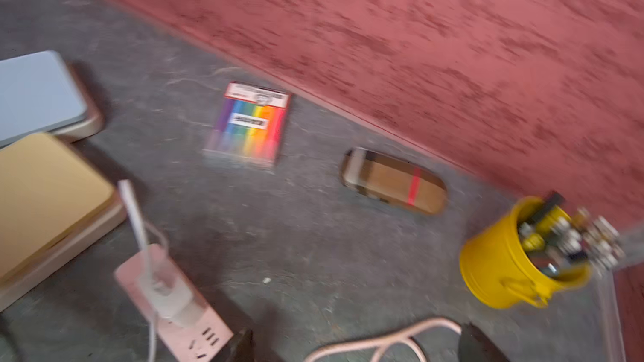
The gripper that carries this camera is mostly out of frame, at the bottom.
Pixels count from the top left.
How much more must the gripper move forward for its fingers to be level with the plaid case near (393, 181)?
(a) 30 centimetres
(b) 20 centimetres

(a)

remaining TCP advance to the white charger near (166, 286)?
(a) 11 centimetres
(b) 6 centimetres

(a)

